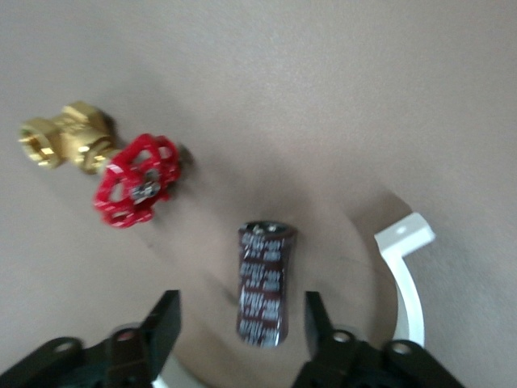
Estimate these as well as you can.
**Question:** Relative to the red wheel, is steering to the right a move away from or toward it?
**Answer:** away from

**Question:** To carry the red wheel over to the dark capacitor, should the arm head toward the right side of the frame?
**Answer:** yes

